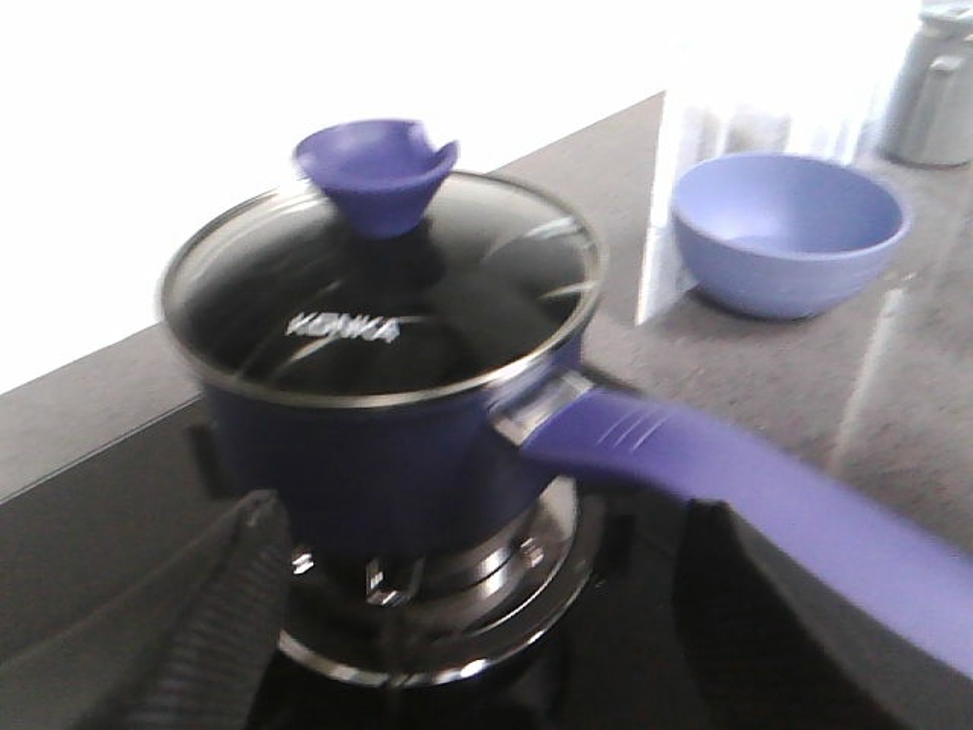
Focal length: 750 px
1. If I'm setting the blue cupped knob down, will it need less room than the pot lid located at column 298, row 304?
Yes.
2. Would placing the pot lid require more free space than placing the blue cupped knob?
Yes.
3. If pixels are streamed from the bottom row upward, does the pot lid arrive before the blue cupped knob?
Yes.
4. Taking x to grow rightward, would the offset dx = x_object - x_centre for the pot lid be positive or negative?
Negative.
